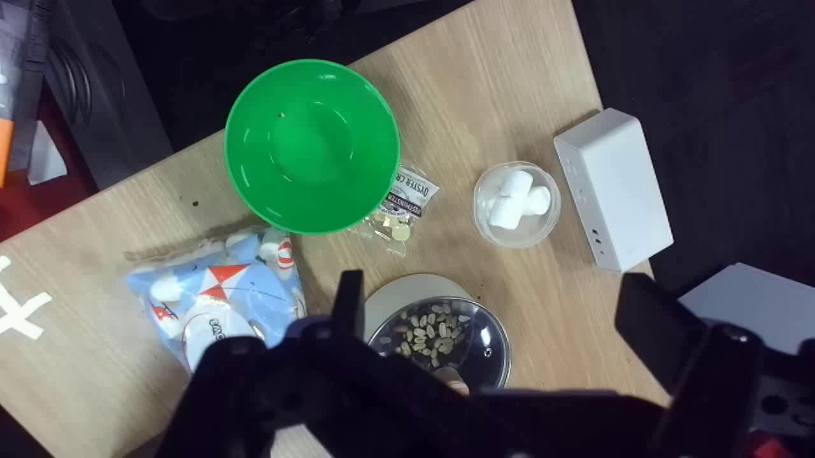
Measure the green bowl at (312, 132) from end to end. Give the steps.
Real size ≈ 15.6 cm
Edge pixels: (225, 146), (399, 146)
Apparent size = 399 - 225 = 174 px
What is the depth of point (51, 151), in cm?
58.4
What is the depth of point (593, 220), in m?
0.569
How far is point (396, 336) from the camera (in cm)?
56.2
